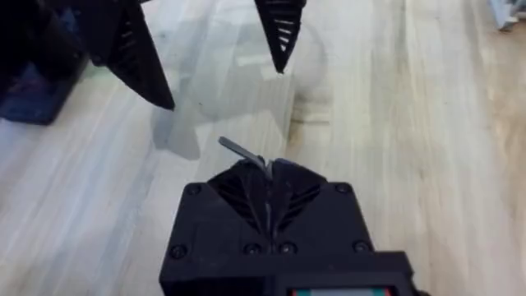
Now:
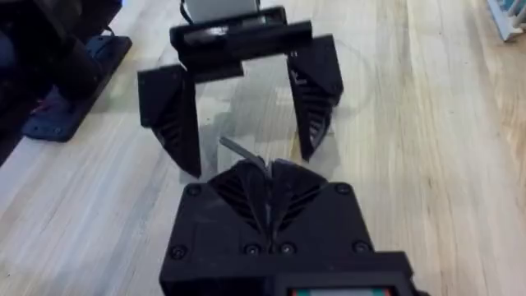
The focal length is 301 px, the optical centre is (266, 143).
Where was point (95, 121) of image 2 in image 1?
[79, 104]
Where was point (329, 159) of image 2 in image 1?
[324, 150]
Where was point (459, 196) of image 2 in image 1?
[449, 188]
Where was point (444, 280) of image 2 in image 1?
[431, 269]
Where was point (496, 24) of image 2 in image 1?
[492, 10]
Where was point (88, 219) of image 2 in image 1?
[78, 208]
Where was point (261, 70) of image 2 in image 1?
[255, 52]
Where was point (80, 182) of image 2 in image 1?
[68, 169]
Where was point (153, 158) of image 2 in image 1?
[144, 145]
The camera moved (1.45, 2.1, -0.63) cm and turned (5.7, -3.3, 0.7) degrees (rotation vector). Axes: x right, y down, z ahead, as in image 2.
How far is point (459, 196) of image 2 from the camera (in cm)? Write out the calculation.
Match in image 1: (449, 188)
Lens distortion: small
Corrected for the turn = (449, 188) rotated by (-5.7, 3.3, -0.7) degrees = (478, 219)
Parallax in y = 219 - 196 = 23 px
Pixels from centre = 219 - 143 = 76 px
Depth = (focal length * move down - pixels from centre * move ahead) / parallax = (301 * 2.1 - 76 * (-0.63)) / 23 = (632.1 - (-47.88)) / 23 = 679.98 / 23 = 29.6 cm
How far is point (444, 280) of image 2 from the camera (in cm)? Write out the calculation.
Match in image 1: (431, 269)
Lens distortion: small
Corrected for the turn = (431, 269) rotated by (-5.7, 3.3, -0.7) degrees = (465, 309)
Parallax in y = 309 - 280 = 29 px
Pixels from centre = 309 - 143 = 166 px
Depth = (focal length * move down - pixels from centre * move ahead) / parallax = (301 * 2.1 - 166 * (-0.63)) / 29 = (632.1 - (-104.58)) / 29 = 736.68 / 29 = 25.4 cm
